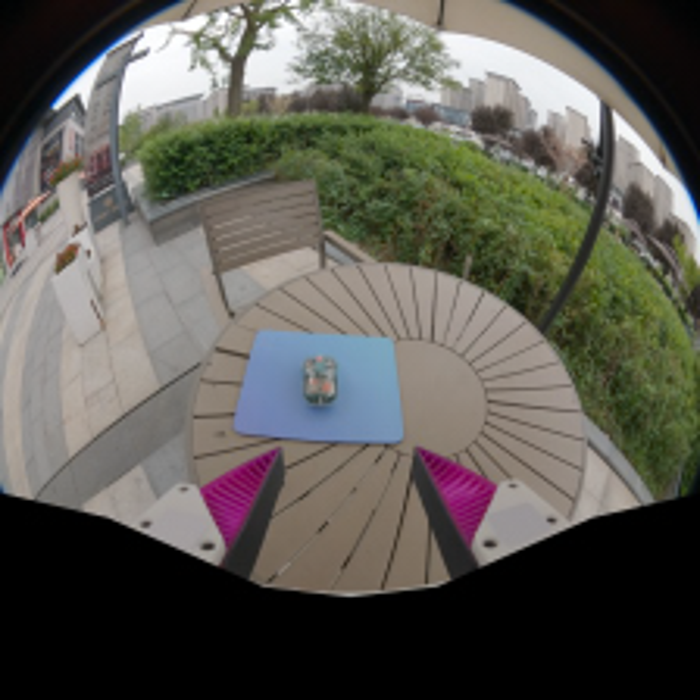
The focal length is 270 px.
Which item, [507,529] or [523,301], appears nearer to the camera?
[507,529]

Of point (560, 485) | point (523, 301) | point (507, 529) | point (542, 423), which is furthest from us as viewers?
point (523, 301)

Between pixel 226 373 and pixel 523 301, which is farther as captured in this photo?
pixel 523 301

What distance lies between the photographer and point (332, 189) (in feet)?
7.124

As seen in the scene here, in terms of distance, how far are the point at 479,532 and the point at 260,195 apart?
1.119m

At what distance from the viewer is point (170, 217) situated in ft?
6.964

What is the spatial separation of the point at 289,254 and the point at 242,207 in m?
1.266

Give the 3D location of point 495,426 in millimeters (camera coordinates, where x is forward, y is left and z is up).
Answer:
(419, -255, -136)

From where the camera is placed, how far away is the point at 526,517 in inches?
2.69

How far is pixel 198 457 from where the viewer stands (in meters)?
0.344

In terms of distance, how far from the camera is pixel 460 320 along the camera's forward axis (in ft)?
1.951

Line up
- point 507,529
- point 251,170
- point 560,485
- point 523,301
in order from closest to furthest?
point 507,529 < point 560,485 < point 523,301 < point 251,170

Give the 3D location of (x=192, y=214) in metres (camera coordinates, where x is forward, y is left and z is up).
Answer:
(2.291, 1.690, 1.442)

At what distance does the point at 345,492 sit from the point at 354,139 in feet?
11.053

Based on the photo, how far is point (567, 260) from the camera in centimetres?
122.1

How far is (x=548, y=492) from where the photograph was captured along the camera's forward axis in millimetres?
332

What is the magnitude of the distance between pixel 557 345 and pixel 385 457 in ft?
5.571

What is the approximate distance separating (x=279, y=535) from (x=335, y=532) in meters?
0.075

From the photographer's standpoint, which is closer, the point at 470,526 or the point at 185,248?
the point at 470,526

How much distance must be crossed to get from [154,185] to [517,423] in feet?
11.782

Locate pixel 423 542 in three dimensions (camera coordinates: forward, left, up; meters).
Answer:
(0.295, -0.100, -0.265)

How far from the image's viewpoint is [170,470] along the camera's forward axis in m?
0.949

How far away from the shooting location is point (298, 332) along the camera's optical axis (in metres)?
0.525
